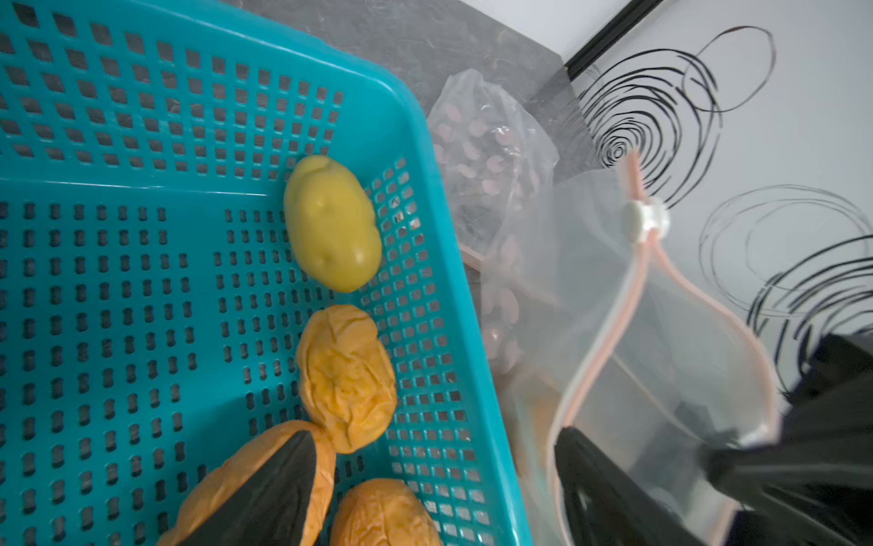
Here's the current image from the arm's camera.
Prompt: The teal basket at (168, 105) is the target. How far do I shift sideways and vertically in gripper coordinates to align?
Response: 0.144 meters left / 0.090 meters up

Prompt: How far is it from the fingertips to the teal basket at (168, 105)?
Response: ~0.211 meters

